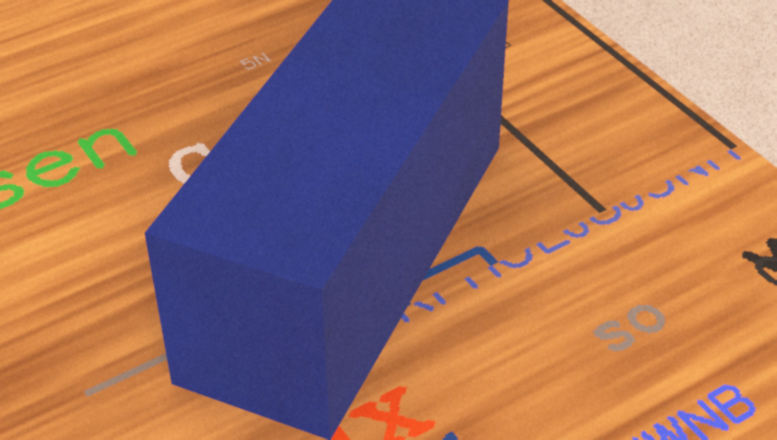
Q: Can you tell how far the surface at x=142, y=252 is from the camera?
(A) 381 millimeters
(B) 182 millimeters
A: A
Q: The surface at x=190, y=156 is how far from the camera?
(A) 117 millimeters
(B) 62 millimeters
(C) 410 millimeters
(D) 219 millimeters
A: C
Q: What's the camera's distance to the surface at x=182, y=261?
(A) 499 millimeters
(B) 311 millimeters
A: B
Q: depth of the surface at x=282, y=305
(A) 442 millimeters
(B) 307 millimeters
(C) 638 millimeters
A: B
Q: What distance separates the surface at x=185, y=171 from the camera?
(A) 405 millimeters
(B) 200 millimeters
A: A
Q: What is the depth value of the surface at x=261, y=180?
(A) 523 millimeters
(B) 199 millimeters
(C) 323 millimeters
A: C
Q: Camera distance of the surface at x=517, y=47?
(A) 448 millimeters
(B) 122 millimeters
(C) 189 millimeters
(D) 291 millimeters
A: A
